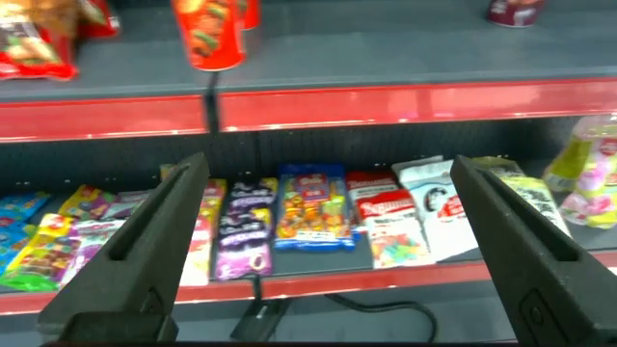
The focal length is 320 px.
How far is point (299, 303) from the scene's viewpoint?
3.264 feet

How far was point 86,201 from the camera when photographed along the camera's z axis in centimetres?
76.0

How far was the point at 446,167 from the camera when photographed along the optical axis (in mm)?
767

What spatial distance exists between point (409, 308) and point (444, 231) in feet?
1.416

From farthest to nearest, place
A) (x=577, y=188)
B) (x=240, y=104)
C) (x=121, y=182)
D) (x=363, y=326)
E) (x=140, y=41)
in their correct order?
(x=363, y=326), (x=121, y=182), (x=577, y=188), (x=140, y=41), (x=240, y=104)

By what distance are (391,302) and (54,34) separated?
101.5 cm

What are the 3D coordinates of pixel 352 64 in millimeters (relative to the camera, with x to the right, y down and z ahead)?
(53, -135, 369)

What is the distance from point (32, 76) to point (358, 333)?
94.6cm

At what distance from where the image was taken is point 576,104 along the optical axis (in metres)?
0.355

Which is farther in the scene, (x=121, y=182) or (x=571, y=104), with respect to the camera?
(x=121, y=182)

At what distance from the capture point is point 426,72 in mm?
349

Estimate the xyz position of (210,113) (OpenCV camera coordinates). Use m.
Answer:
(-0.104, -0.071, 0.340)

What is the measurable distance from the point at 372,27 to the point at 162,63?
29.3 centimetres

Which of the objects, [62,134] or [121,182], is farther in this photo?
[121,182]

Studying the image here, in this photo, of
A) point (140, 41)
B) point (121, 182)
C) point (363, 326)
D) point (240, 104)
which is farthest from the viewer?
point (363, 326)

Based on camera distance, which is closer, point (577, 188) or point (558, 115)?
point (558, 115)

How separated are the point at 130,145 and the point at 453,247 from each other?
2.550ft

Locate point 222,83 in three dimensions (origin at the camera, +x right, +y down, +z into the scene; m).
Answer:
(-0.091, -0.103, 0.338)

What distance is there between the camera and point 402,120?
350 mm

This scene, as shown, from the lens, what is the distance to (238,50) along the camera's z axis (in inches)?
14.37

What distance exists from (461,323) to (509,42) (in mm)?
854

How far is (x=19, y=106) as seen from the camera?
0.327 m

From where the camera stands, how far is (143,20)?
497 mm
